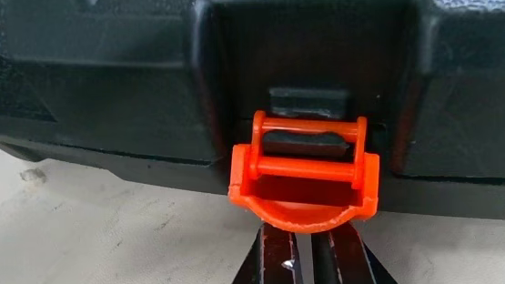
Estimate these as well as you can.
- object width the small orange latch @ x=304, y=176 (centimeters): 3
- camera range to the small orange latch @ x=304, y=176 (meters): 0.07
